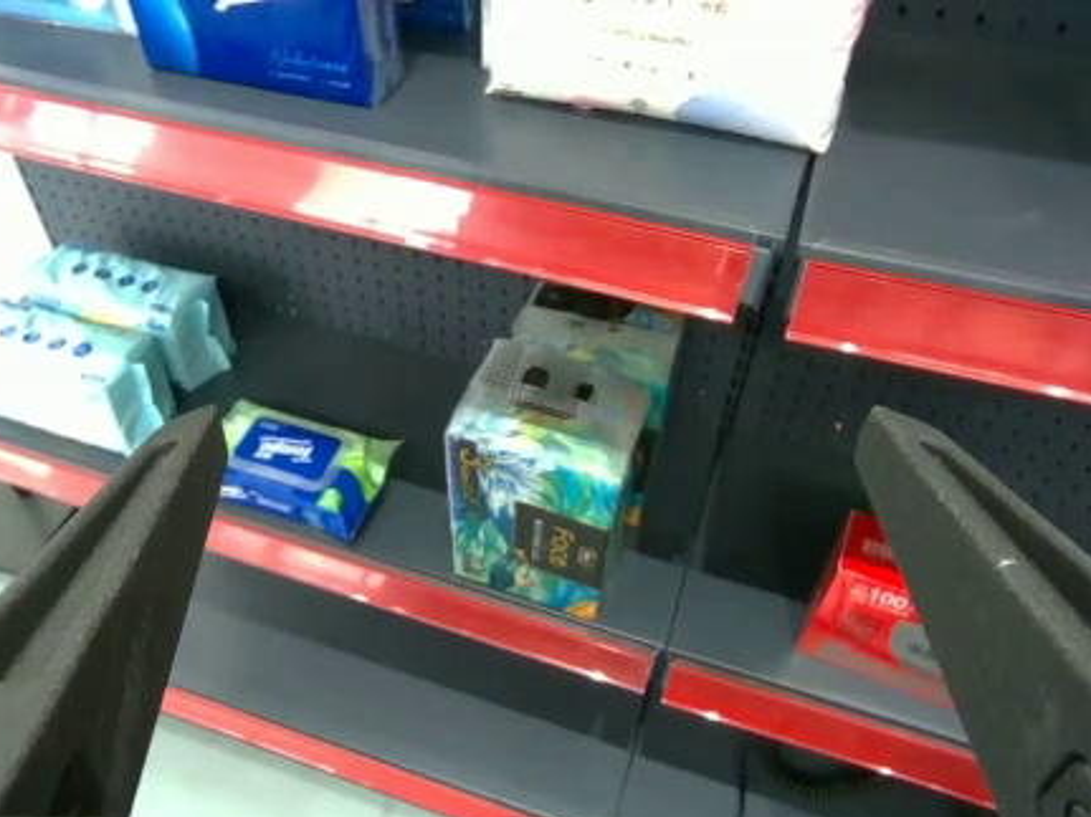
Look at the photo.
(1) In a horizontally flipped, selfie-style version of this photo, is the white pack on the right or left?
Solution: Left
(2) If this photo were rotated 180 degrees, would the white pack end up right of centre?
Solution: No
